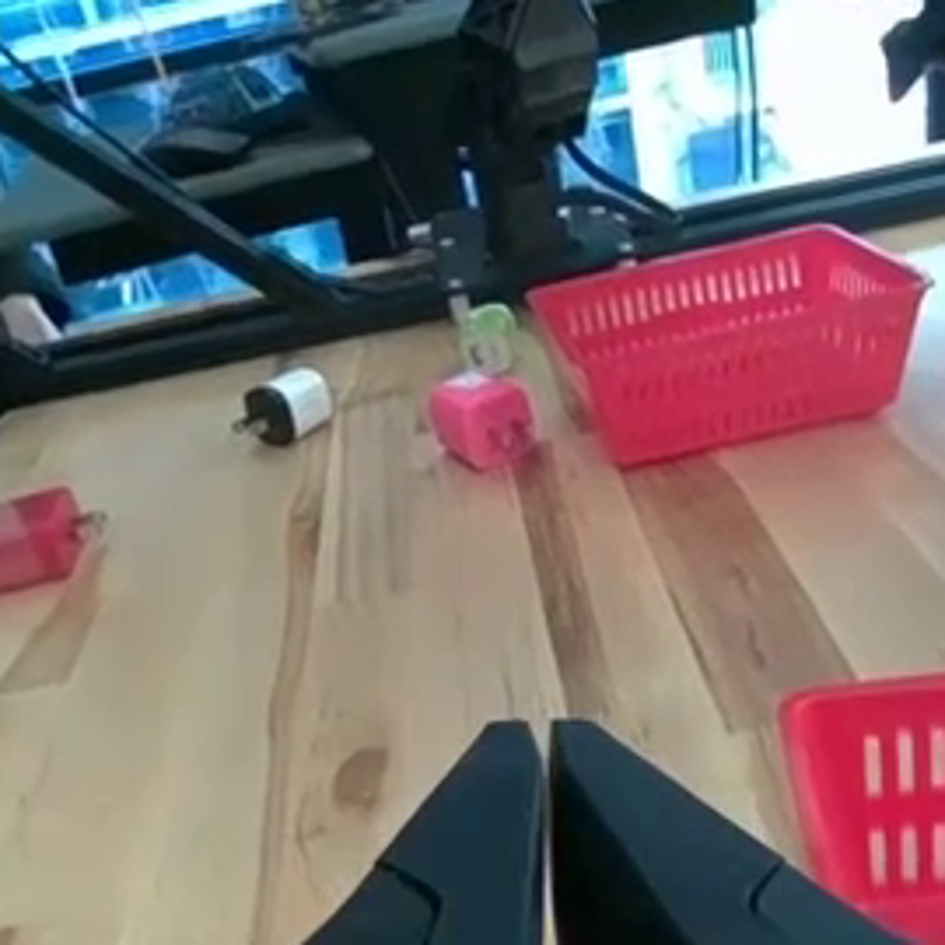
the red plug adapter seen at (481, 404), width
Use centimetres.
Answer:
The physical width of the red plug adapter seen at (481, 404) comes out to 4.7 cm.
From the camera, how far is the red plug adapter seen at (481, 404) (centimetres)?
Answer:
The red plug adapter seen at (481, 404) has a depth from the camera of 50.6 cm.
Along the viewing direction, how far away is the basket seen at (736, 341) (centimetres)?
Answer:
From the viewpoint of this photo, the basket seen at (736, 341) is 46.3 cm away.
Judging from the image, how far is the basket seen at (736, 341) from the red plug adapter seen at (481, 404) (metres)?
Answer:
The actual distance between the basket seen at (736, 341) and the red plug adapter seen at (481, 404) is close to 0.114 m.
